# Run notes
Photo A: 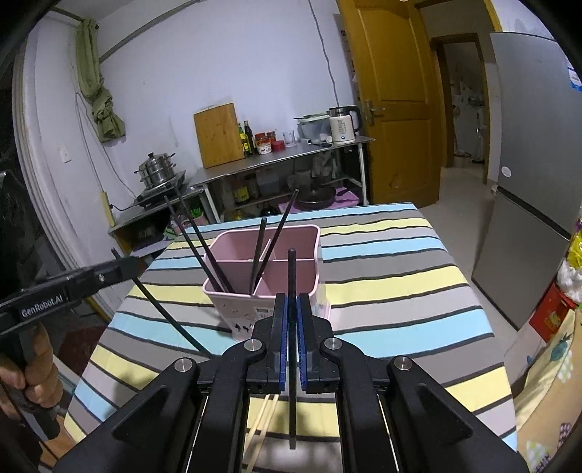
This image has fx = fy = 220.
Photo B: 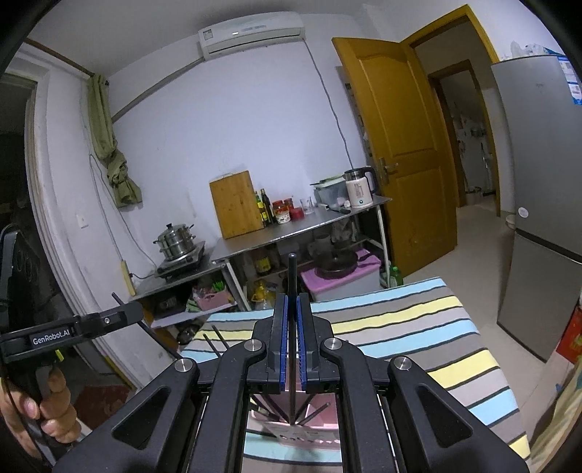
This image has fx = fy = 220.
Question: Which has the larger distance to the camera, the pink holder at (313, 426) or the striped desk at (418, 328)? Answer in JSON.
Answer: {"result": "striped desk"}

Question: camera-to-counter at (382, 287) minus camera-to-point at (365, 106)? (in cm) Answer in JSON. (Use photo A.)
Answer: {"result_cm": -91}

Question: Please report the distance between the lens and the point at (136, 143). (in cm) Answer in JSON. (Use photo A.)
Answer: {"result_cm": 131}

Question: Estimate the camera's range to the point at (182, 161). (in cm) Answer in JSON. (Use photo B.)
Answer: {"result_cm": 148}

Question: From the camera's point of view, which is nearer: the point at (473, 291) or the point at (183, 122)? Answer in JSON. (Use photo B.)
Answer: {"result": "point at (473, 291)"}

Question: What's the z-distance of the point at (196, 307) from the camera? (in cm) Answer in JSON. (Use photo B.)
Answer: {"result_cm": 132}

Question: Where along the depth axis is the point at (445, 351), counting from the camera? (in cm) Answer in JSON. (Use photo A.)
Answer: {"result_cm": 21}

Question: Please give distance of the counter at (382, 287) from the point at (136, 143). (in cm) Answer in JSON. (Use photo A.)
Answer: {"result_cm": 185}

